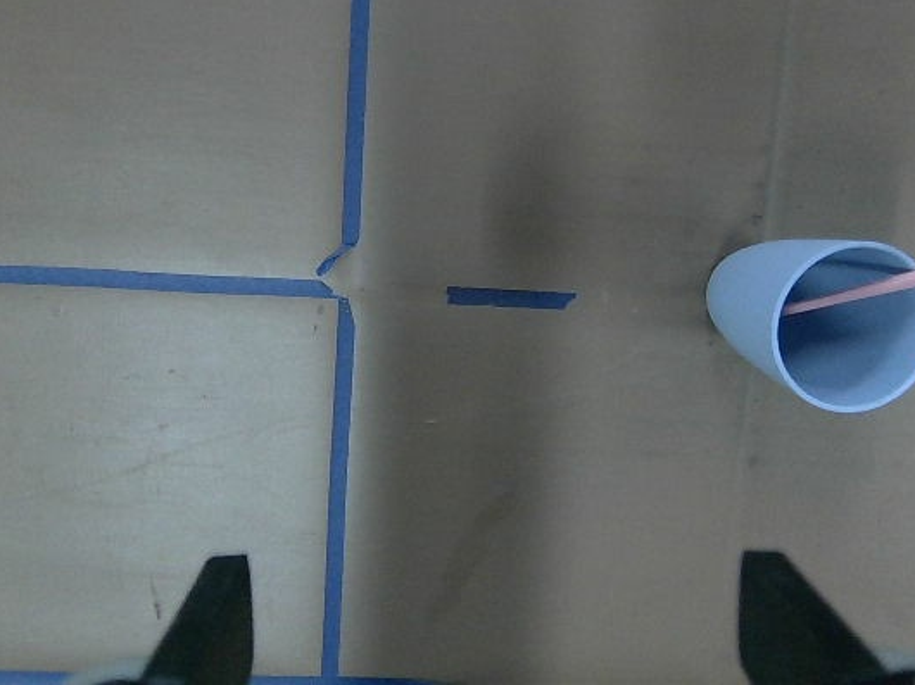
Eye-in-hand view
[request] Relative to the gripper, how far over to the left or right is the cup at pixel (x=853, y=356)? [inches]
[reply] 7.8 inches to the right
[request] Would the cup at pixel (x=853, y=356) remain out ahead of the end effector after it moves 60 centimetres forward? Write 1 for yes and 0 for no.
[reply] 0
